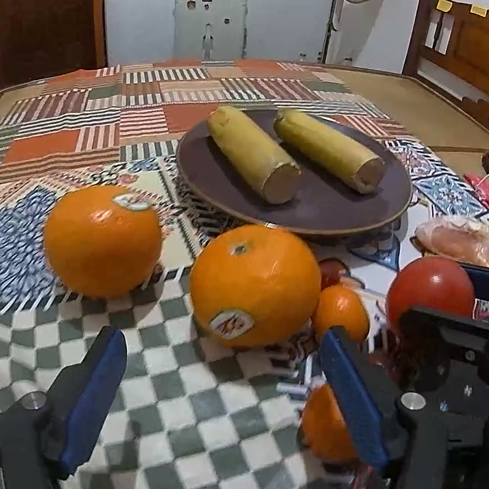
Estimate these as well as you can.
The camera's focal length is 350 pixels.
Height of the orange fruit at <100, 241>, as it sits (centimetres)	6
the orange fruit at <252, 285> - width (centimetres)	6
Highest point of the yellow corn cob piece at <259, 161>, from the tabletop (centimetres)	5
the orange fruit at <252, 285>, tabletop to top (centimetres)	5
